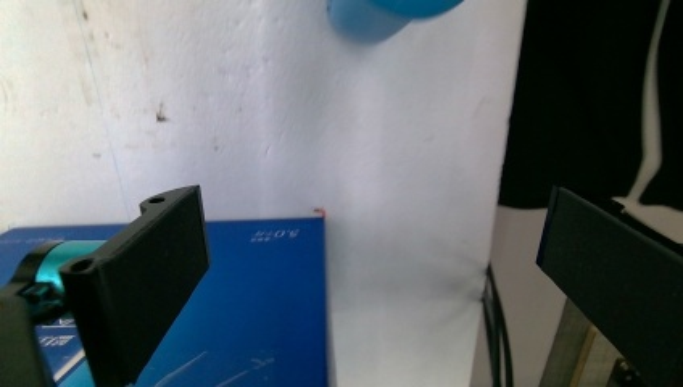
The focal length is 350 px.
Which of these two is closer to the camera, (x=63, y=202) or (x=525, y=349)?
(x=63, y=202)

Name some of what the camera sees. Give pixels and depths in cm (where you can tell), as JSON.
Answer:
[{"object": "box", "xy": [242, 307], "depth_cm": 18.2}, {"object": "bottle", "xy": [387, 13]}]

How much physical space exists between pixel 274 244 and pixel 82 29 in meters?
0.189

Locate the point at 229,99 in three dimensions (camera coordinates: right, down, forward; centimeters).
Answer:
(-8.0, -6.7, 24.8)

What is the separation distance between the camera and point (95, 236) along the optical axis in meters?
0.257

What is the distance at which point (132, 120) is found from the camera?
24.9 centimetres

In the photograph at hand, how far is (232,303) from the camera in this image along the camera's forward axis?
0.603 feet

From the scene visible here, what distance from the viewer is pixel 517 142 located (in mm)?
352

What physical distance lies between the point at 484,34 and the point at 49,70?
0.980 ft

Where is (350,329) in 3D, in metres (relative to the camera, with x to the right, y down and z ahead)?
(0.008, 0.125, 0.321)

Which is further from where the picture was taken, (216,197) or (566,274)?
(216,197)

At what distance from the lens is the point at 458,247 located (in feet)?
0.982

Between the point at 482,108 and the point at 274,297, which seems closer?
the point at 274,297

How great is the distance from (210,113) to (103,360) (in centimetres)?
21.4

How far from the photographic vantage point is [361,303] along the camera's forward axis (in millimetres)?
313

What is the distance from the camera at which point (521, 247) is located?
106.1 centimetres

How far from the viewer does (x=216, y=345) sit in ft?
0.519

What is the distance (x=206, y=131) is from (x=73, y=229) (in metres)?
0.132
